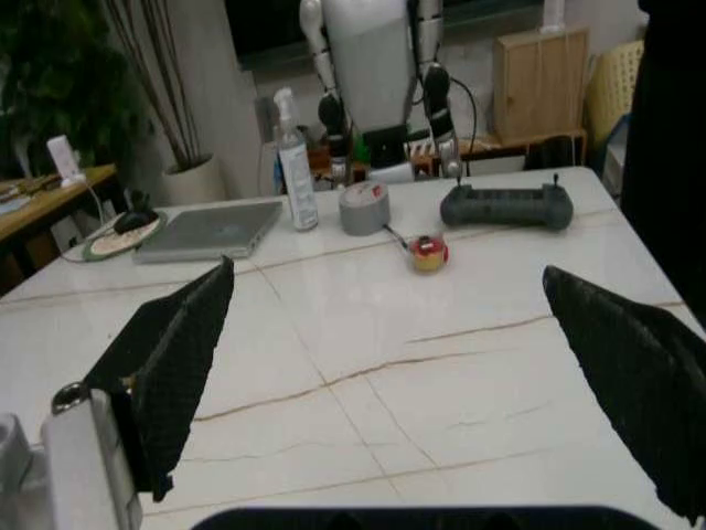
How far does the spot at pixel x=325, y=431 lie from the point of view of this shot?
39 centimeters
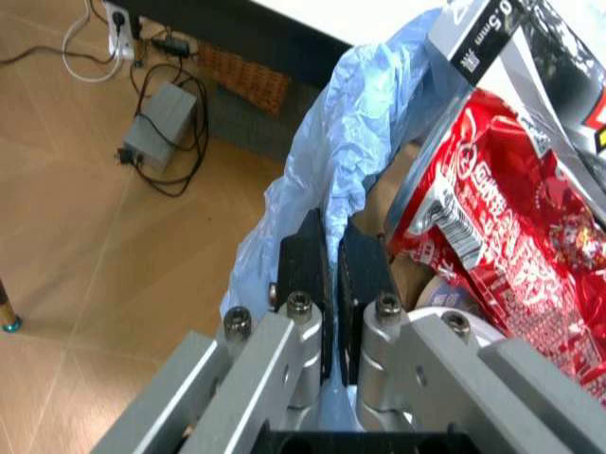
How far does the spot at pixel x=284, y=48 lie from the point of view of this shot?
20 centimeters
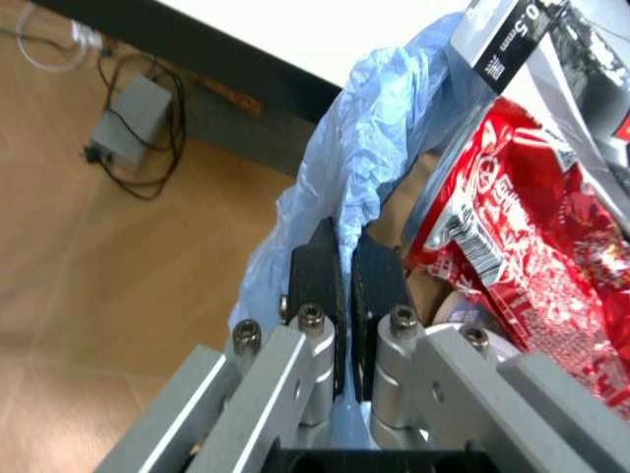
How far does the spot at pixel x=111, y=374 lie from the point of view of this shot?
74 centimeters
